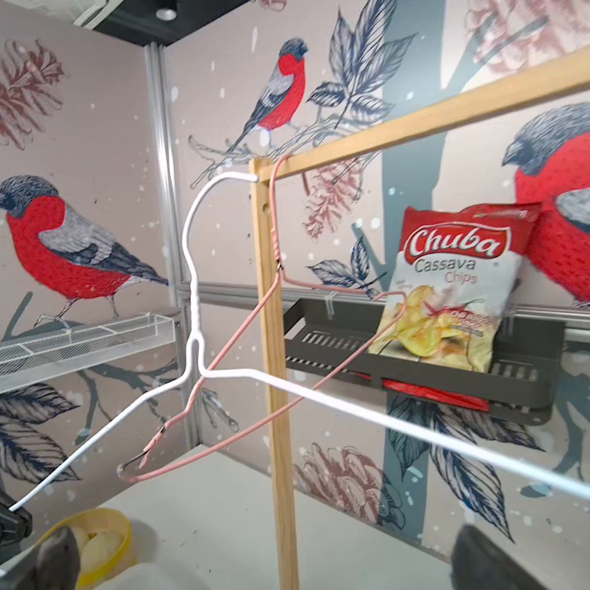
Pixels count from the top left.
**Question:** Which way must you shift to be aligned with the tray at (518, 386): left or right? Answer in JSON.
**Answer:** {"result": "right"}

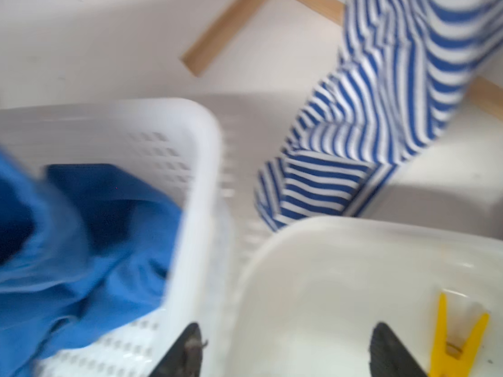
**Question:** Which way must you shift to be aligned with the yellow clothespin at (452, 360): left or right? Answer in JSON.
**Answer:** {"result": "right"}

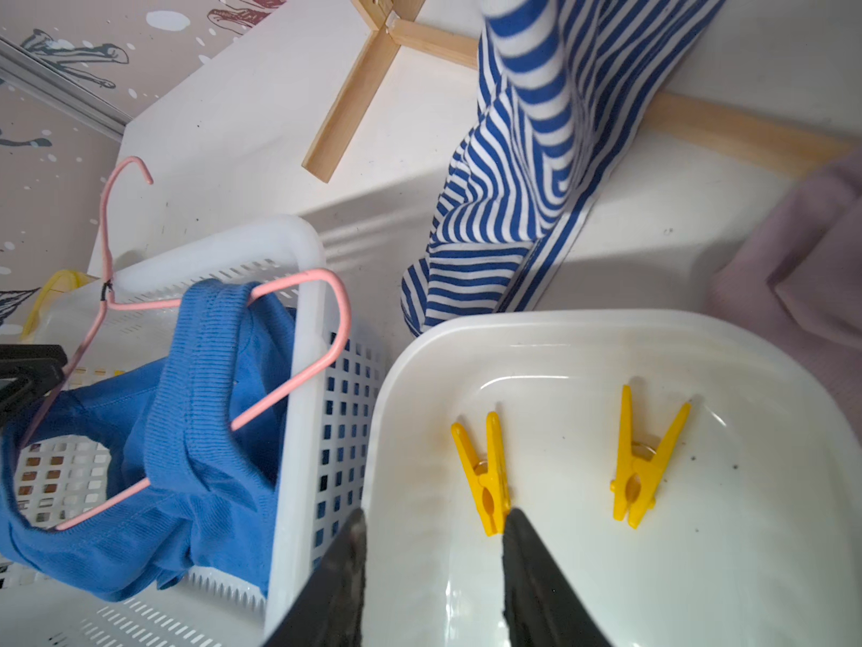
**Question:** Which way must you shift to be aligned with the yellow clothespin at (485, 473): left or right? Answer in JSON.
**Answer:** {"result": "right"}

